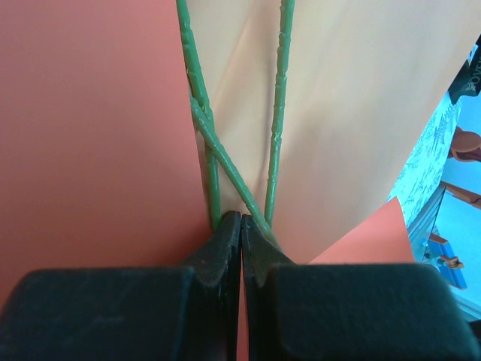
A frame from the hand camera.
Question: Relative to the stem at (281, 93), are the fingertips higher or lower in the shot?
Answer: lower

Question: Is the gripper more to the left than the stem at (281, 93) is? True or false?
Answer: true

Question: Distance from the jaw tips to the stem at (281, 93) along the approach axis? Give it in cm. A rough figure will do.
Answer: 5 cm

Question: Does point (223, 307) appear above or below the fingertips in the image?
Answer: below

